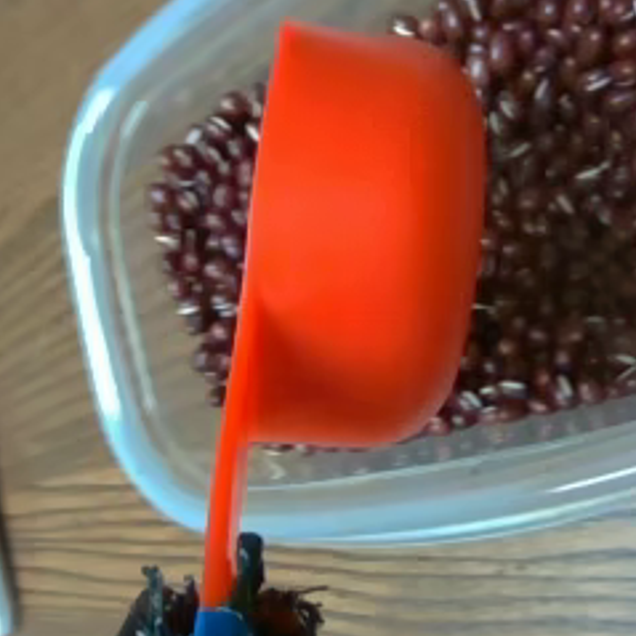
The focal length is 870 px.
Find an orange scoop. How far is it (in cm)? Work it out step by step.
Position in the image: (368, 166)
Edges: (238, 312), (462, 343)
Size in the image = √((462 − 238)² + (343 − 312)²) = 226 px
True size ≈ 2.9 cm
Distance = focal length × true size ÷ size in the image = 870 × 2.9 ÷ 226 = 11.2 cm
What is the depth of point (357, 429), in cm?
11.3
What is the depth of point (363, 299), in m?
0.104
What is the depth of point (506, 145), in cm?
17.8
